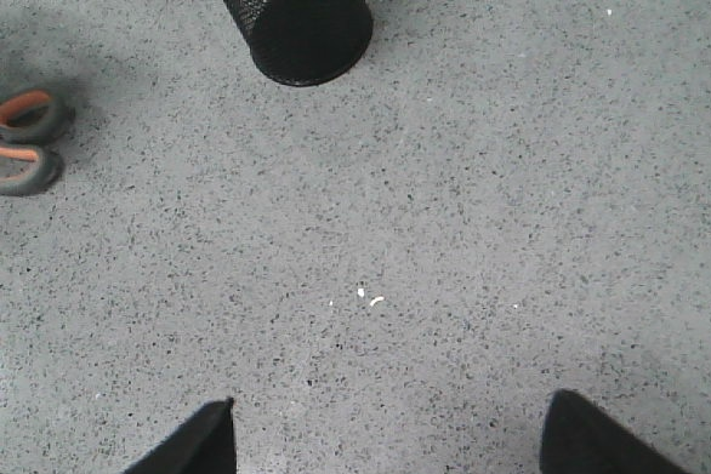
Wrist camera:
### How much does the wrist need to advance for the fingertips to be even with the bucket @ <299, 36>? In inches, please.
11.6 in

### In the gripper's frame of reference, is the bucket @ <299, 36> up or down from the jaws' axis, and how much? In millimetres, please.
up by 81 mm

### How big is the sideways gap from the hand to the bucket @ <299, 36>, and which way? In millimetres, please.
left by 54 mm

